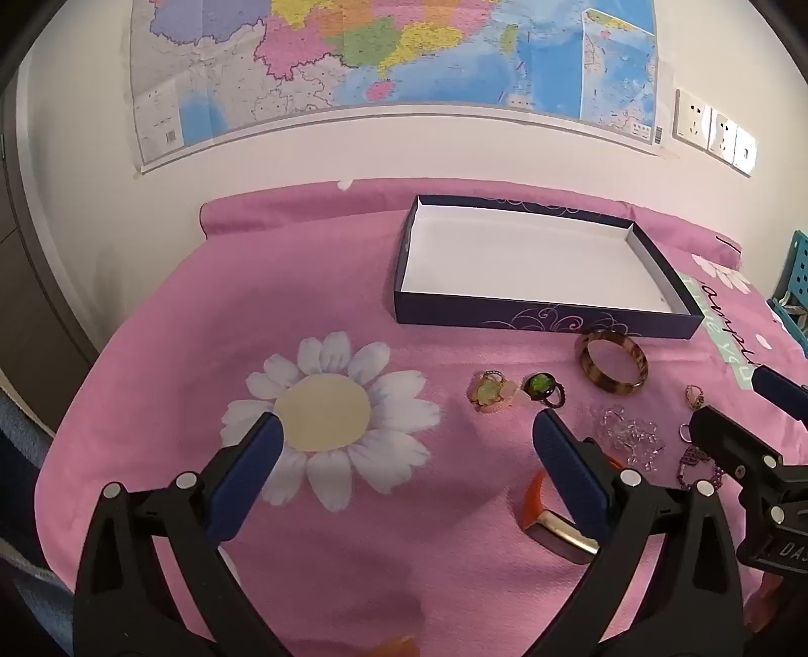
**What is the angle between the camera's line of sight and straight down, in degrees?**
46

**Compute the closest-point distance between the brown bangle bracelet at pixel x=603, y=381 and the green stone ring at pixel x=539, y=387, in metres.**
0.03

